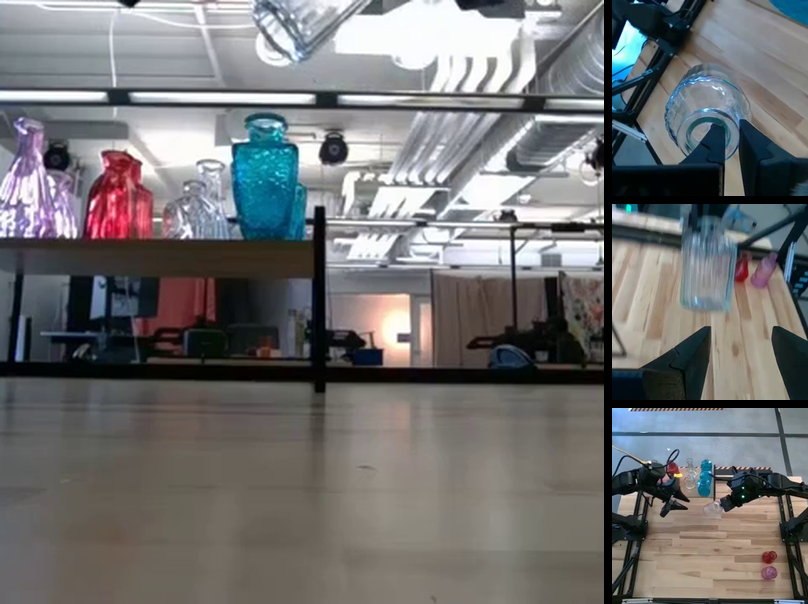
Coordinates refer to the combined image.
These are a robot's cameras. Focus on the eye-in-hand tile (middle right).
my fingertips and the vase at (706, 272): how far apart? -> approximately 9.3 centimetres
